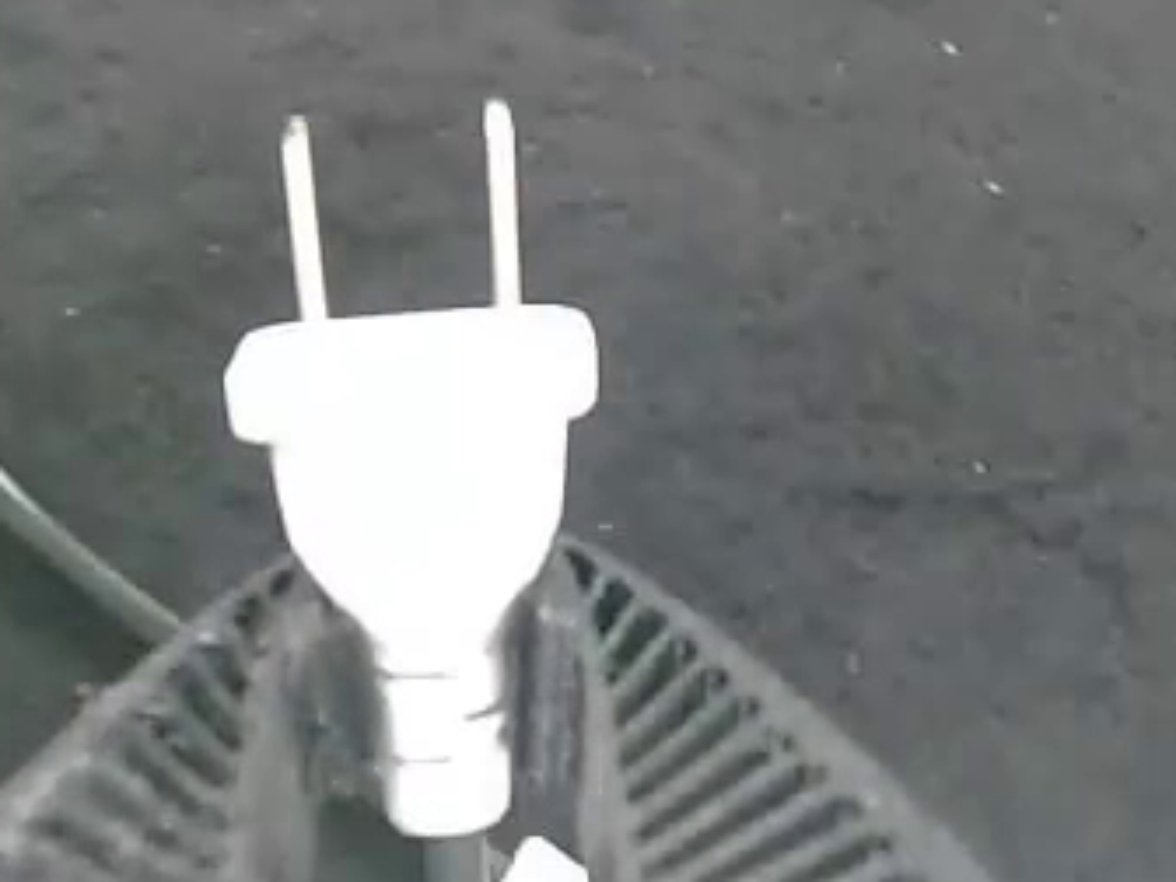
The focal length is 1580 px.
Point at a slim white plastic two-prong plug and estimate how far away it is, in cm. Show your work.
Location: (411, 428)
Endpoints: (231, 420), (563, 492)
Apparent span = √((563 - 231)² + (492 - 420)²) = 340 px
Actual span ≈ 2.7 cm
Depth = focal length · actual span / apparent span = 1580 · 2.7 / 340 = 12.5 cm
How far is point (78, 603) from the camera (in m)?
0.18
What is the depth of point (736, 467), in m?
0.21
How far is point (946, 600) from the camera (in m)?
0.21
